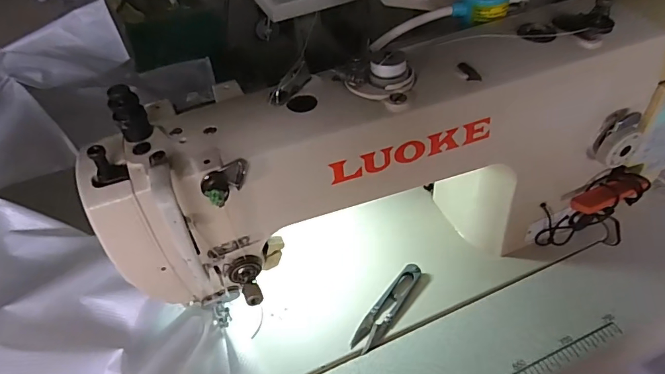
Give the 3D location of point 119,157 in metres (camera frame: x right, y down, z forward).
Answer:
(-0.133, -0.018, 0.285)

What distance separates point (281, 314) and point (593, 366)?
0.293m

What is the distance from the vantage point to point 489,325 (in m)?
0.423

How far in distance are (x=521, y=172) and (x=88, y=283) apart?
39.3 centimetres

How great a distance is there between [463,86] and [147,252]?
0.244m

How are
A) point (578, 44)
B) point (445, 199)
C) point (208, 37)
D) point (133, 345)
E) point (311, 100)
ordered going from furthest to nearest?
point (208, 37), point (445, 199), point (133, 345), point (578, 44), point (311, 100)

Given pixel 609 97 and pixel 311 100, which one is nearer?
pixel 311 100

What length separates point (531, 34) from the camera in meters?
0.353

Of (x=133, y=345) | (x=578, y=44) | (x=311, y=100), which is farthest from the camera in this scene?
(x=133, y=345)

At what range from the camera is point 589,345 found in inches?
15.61

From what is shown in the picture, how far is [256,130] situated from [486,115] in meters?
0.167

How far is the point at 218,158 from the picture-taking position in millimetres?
282

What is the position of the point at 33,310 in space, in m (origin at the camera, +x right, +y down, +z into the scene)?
(-0.228, 0.094, 0.352)

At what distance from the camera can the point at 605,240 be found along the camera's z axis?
0.478 m

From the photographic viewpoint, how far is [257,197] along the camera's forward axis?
11.76 inches

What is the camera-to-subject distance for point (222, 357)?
1.341ft

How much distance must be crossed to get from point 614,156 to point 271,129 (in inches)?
11.60

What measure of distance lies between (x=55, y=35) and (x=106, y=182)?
1405 millimetres

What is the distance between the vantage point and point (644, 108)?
384 millimetres

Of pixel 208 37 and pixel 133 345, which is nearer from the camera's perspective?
pixel 133 345

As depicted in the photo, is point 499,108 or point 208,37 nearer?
point 499,108

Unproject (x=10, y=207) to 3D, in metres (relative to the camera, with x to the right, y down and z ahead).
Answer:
(-0.306, 0.019, 0.438)

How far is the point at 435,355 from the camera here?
0.404m
